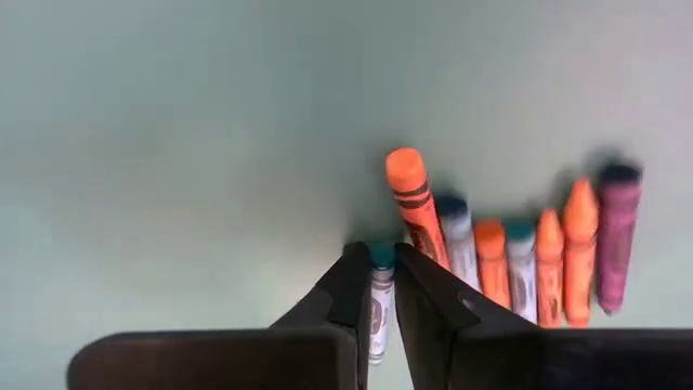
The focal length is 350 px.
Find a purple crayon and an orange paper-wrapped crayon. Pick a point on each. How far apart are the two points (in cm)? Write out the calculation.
Purple crayon: at (622, 177), depth ~ 9.6 cm
Orange paper-wrapped crayon: at (580, 212), depth ~ 10.1 cm
Difference in the image plane ~ 1.3 cm
Depth difference = 10.1 - 9.6 = 0.5 cm
Distance = sqrt(difference in the image plane**2 + depth difference**2) = sqrt(1.3**2 + 0.5**2) = 1.4 cm
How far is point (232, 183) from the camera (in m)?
0.08
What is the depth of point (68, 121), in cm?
7.0
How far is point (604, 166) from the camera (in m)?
0.10
